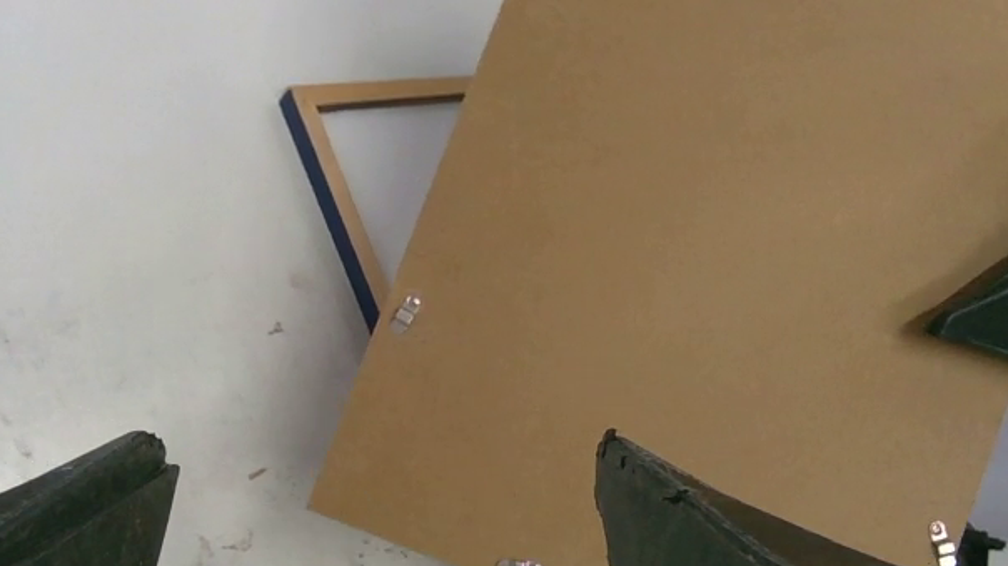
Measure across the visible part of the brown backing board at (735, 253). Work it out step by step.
Physical span ≈ 24.5 cm
Opposite edges: (449, 145), (919, 323)
Apparent span = sqrt((919 - 449)^2 + (323 - 145)^2) = 503 px
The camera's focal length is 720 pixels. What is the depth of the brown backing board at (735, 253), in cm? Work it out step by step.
Distance from the camera = focal length * physical span / apparent span = 720 * 24.5 / 503 = 35.1 cm
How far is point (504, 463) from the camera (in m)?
0.347
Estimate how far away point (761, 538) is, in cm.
8.9
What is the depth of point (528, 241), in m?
0.352
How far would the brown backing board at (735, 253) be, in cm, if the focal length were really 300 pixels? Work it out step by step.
Distance from the camera = focal length * physical span / apparent span = 300 * 24.5 / 503 = 14.6 cm
